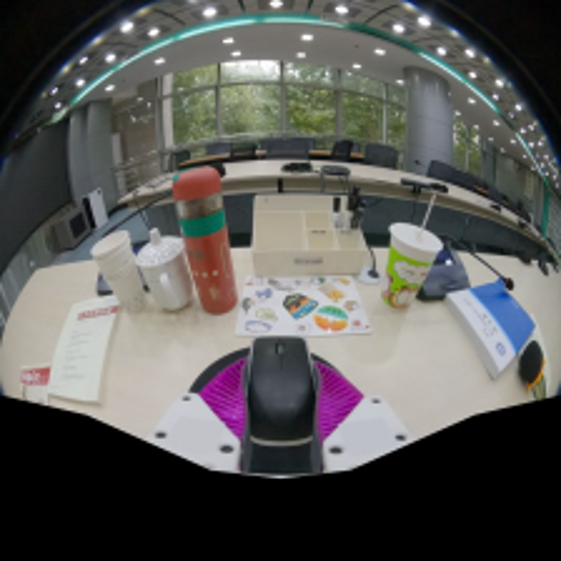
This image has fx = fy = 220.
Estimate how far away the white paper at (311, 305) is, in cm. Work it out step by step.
Actual size ≈ 20.7 cm
Edge pixels: (241, 305), (361, 305)
Size in the image = 361 − 241 = 120 px
Distance from the camera = focal length × actual size ÷ size in the image = 220 × 20.7 ÷ 120 = 38.0 cm
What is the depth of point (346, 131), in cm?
393.6
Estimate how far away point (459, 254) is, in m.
0.522
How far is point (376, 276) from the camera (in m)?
0.424
